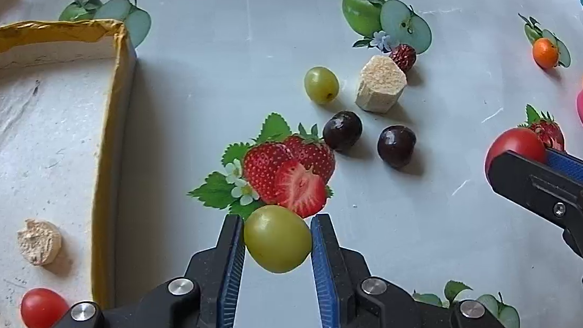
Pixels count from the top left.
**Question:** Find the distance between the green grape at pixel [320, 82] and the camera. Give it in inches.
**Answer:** ~8.8 in

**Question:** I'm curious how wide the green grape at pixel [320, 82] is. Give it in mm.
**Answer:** ~24 mm

